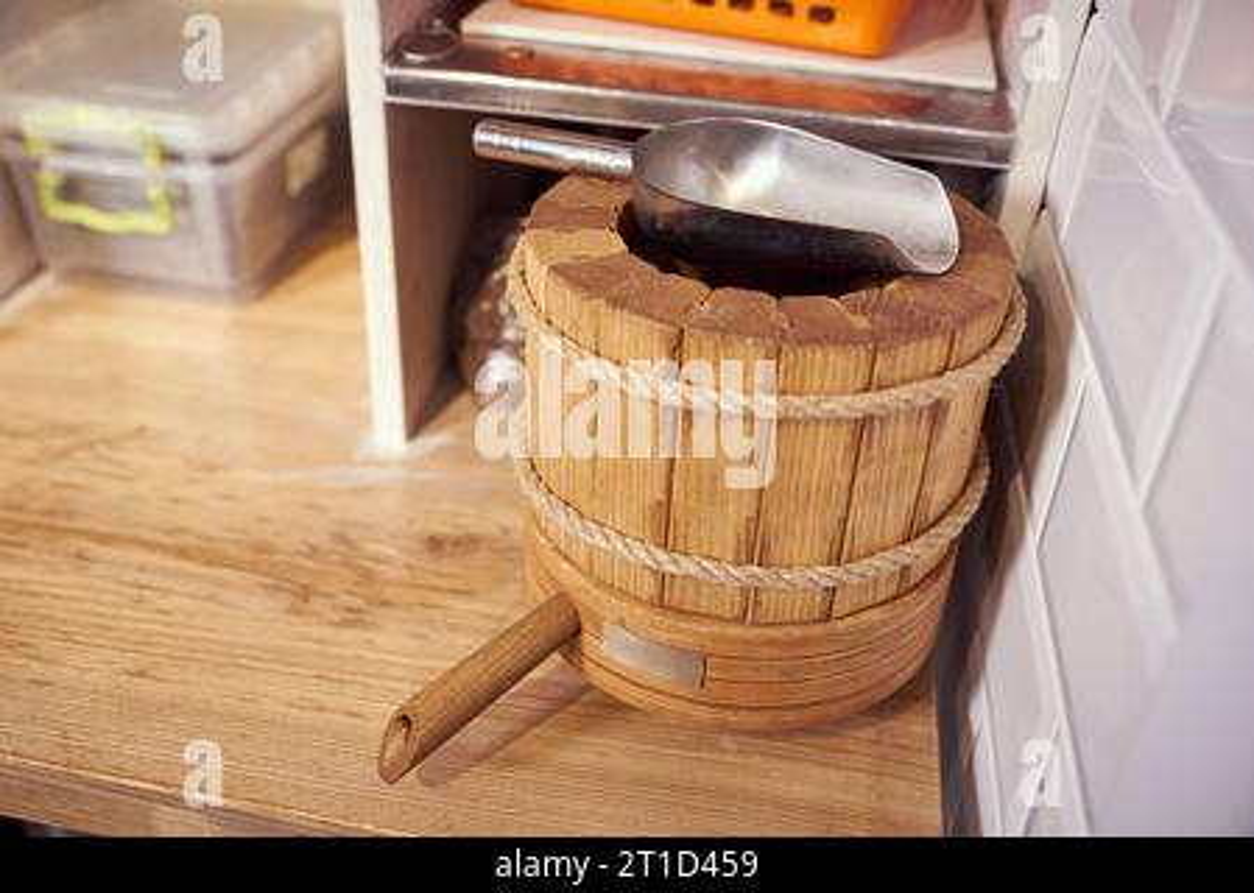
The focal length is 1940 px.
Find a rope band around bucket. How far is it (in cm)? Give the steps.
Position in the image: (775, 403)
Endpoints: (529, 330), (987, 380)
Span in the image = √((987 - 529)² + (380 - 330)²) = 461 px
Actual span ≈ 22.7 cm
Distance from the camera = focal length × actual span / span in the image = 1940 × 22.7 / 461 = 95.5 cm
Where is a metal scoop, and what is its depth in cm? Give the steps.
Position in the image: (755, 196)
Endpoints: (476, 140), (956, 235)
Span in the image = √((956 - 476)² + (235 - 140)²) = 489 px
Actual span ≈ 26.2 cm
Distance from the camera = focal length × actual span / span in the image = 1940 × 26.2 / 489 = 103.9 cm
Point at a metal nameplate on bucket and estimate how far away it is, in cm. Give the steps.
Position in the image: (654, 657)
Endpoints: (601, 637), (705, 676)
Span in the image = √((705 - 601)² + (676 - 637)²) = 111 px
Actual span ≈ 5.9 cm
Distance from the camera = focal length × actual span / span in the image = 1940 × 5.9 / 111 = 103.1 cm
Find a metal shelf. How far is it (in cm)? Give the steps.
Position in the image: (696, 93)
Endpoints: (384, 65), (1015, 126)
Span in the image = √((1015 - 384)² + (126 - 65)²) = 634 px
Actual span ≈ 37.6 cm
Distance from the camera = focal length × actual span / span in the image = 1940 × 37.6 / 634 = 115.1 cm
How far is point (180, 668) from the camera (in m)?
1.101
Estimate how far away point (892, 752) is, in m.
1.069
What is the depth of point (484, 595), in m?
1.163
